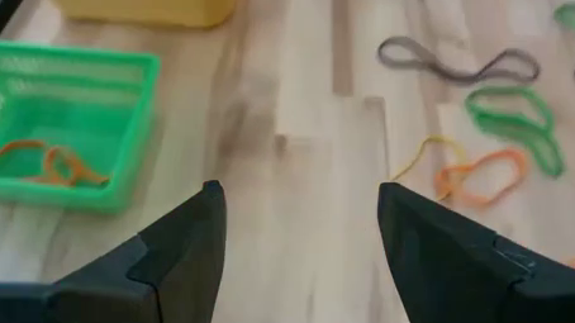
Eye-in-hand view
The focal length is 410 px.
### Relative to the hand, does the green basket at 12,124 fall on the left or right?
left

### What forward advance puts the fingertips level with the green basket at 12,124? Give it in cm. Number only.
20.8

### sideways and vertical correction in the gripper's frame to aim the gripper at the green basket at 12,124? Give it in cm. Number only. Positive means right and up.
(-21.4, -5.3)

